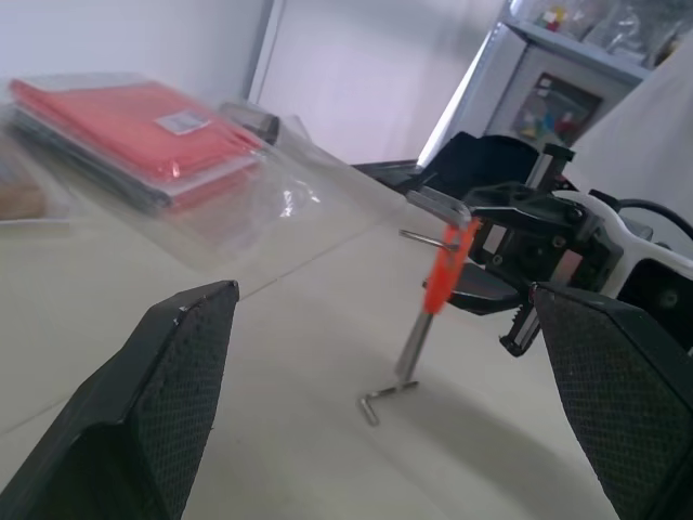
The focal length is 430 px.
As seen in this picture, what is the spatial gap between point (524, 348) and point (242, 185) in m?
0.403

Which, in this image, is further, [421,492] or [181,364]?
[421,492]

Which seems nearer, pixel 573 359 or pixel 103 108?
pixel 573 359

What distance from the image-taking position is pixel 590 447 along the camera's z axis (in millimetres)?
76

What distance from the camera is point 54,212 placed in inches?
14.50

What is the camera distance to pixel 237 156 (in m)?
0.502

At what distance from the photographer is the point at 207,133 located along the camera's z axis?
49.2cm

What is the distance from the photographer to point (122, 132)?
43.6cm

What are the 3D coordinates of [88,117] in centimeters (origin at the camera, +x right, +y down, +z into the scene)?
(-26.3, -15.0, 43.4)

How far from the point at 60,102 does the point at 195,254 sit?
21.9 cm

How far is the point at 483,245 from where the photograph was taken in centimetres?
22.4

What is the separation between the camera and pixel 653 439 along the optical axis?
0.063 metres

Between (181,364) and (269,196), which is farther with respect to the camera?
(269,196)

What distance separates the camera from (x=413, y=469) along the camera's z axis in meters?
0.303

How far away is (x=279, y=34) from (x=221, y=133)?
0.683 meters

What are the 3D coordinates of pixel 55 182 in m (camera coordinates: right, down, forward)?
(-0.271, -0.076, 0.396)

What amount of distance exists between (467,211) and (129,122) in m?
0.427

